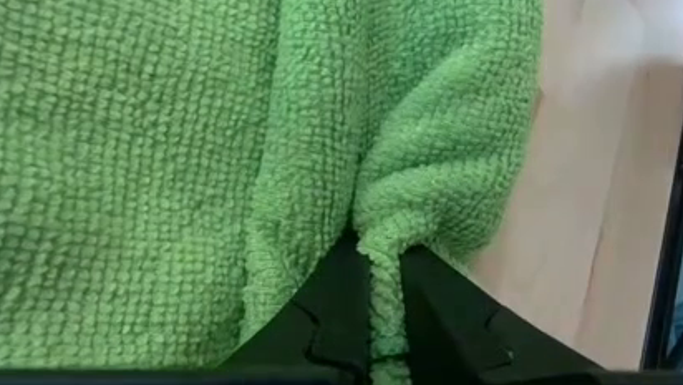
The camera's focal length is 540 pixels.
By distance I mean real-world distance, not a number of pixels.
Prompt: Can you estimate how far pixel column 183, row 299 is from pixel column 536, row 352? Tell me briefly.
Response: Looks like 0.062 meters.

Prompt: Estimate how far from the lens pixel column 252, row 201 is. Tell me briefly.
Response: The camera is 0.107 meters from pixel column 252, row 201.

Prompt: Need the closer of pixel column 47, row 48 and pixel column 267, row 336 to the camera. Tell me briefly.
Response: Pixel column 267, row 336 is nearer.

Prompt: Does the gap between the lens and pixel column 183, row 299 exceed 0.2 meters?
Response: Nope

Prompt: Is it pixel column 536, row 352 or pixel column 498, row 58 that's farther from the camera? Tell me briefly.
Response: It's pixel column 498, row 58.

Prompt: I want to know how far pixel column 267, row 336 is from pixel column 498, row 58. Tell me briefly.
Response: About 0.070 meters.

